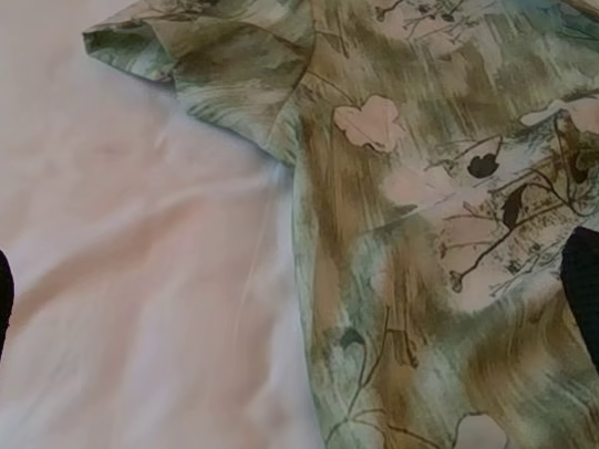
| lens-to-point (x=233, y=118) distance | 15.7 inches |
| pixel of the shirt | (x=512, y=171) |
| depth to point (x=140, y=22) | 16.9 inches |
